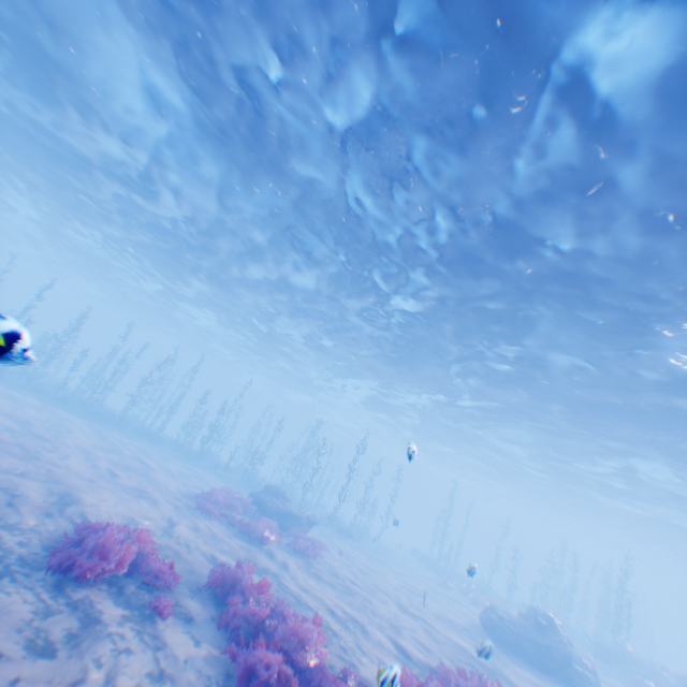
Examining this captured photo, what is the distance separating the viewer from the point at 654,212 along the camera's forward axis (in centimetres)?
900

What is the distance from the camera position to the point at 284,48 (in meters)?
9.33

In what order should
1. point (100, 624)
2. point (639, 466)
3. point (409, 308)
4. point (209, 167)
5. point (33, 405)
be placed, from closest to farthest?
point (100, 624)
point (209, 167)
point (409, 308)
point (33, 405)
point (639, 466)

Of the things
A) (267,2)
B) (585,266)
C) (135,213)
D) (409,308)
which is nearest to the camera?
(267,2)

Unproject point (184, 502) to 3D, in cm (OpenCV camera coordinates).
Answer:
(-672, 672, 1448)

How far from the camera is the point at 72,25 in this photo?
11555 mm

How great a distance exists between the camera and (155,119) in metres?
13.9

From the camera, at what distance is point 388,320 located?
20.4 meters

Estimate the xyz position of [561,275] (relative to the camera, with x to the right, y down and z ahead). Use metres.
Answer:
(7.68, -2.40, 12.08)

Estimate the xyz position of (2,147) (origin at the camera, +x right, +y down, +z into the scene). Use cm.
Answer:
(-2175, -1250, 2192)

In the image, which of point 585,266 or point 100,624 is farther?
point 585,266

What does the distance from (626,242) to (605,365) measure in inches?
299

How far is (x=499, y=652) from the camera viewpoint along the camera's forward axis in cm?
1495

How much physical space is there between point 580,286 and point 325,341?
1889cm

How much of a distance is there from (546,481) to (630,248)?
115ft

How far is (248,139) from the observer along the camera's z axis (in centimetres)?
1267

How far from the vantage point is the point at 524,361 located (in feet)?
59.1

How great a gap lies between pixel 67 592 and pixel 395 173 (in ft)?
42.2

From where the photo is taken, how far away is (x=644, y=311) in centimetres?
1195

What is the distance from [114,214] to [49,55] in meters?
11.6

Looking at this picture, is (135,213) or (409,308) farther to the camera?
(135,213)

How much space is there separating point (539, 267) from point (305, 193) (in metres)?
9.32

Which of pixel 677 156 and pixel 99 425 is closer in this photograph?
pixel 677 156
